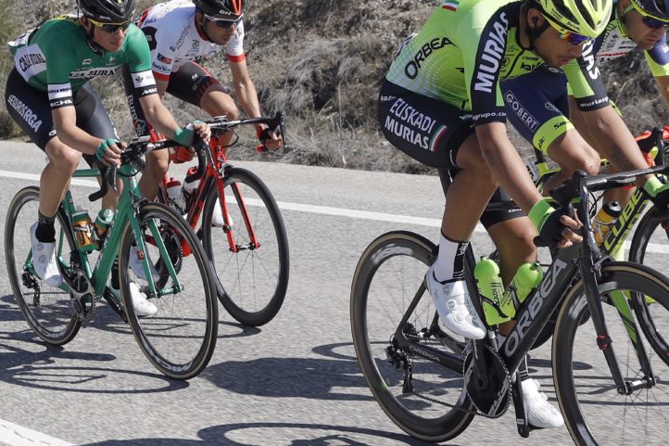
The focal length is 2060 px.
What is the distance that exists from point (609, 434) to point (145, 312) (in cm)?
398

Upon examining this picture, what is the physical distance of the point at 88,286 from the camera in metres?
11.1

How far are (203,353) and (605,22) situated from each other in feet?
10.6

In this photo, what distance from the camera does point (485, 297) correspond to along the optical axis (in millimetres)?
8023

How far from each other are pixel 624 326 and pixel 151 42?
21.1 feet

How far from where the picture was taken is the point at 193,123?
10654 mm

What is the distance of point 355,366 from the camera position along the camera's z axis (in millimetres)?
10467

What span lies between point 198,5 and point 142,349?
8.48 ft

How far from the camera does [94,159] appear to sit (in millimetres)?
11836

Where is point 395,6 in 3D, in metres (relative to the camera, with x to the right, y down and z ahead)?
(0.98, -3.50, 33.18)

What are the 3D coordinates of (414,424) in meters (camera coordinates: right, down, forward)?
(0.33, 0.84, 8.57)

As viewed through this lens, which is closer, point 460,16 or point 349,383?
point 460,16

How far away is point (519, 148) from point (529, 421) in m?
13.0

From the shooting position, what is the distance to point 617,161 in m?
9.10

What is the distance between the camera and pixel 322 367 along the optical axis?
411 inches

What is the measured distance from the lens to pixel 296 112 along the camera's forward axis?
27.7 meters

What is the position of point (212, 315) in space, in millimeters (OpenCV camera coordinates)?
(-571, 434, 9650)

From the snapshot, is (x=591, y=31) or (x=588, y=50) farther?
(x=588, y=50)

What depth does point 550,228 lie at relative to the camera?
257 inches

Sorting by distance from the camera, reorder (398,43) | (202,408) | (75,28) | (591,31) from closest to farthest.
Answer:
(591,31)
(202,408)
(75,28)
(398,43)

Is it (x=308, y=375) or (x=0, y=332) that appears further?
(x=0, y=332)

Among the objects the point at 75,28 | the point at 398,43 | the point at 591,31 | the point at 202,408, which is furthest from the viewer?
the point at 398,43

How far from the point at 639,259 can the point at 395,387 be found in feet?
5.26
